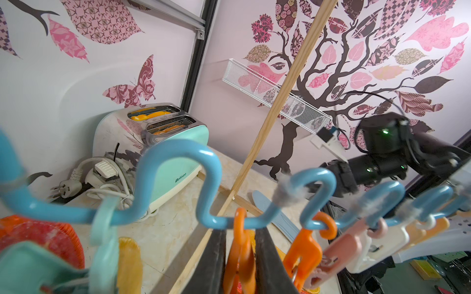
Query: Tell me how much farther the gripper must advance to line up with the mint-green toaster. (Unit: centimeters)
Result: That'd be 27.8 cm.
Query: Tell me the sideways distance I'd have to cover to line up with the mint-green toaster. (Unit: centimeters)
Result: That's 22.5 cm left.
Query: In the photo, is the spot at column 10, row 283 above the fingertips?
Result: No.
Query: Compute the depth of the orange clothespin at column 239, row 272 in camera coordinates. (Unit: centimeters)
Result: 7.5 cm.
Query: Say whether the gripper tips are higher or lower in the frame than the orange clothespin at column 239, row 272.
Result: The gripper tips are higher in the frame.
